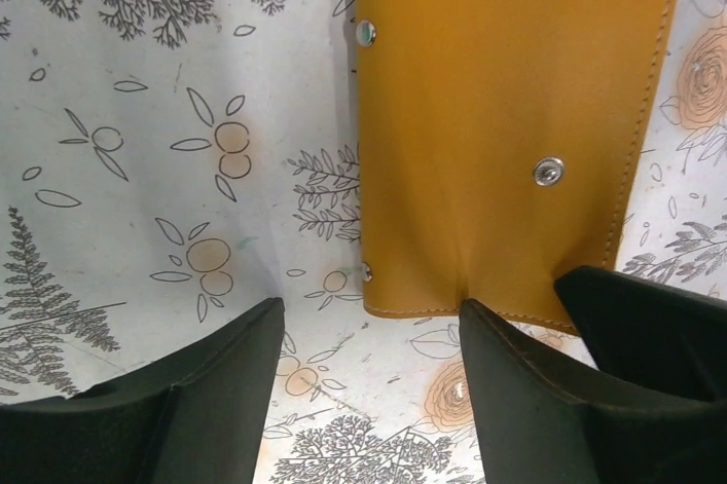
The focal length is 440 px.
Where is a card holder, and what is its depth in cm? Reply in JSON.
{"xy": [508, 84], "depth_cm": 12.2}
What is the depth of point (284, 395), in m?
0.17
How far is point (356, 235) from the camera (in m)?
0.15
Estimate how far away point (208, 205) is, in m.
0.13
